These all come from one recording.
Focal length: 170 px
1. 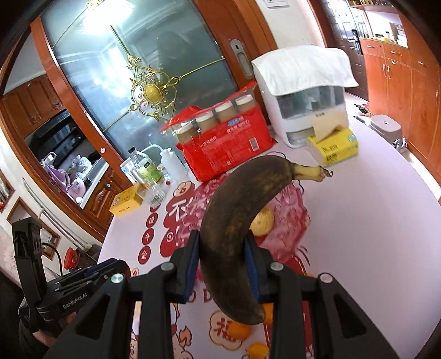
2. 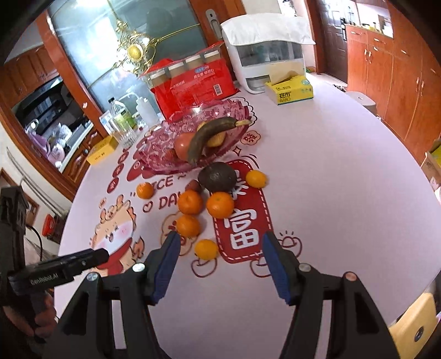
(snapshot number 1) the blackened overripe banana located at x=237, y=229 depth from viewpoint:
4.0 inches
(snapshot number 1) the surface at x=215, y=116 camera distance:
18.2 inches
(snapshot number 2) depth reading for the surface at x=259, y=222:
10.3 inches
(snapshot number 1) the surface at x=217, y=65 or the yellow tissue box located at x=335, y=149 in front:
The yellow tissue box located at x=335, y=149
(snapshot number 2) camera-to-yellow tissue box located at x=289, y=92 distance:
16.1 inches
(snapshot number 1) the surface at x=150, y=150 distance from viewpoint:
25.0 inches
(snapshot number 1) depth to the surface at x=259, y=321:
3.7 inches
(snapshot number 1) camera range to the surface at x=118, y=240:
21.8 inches
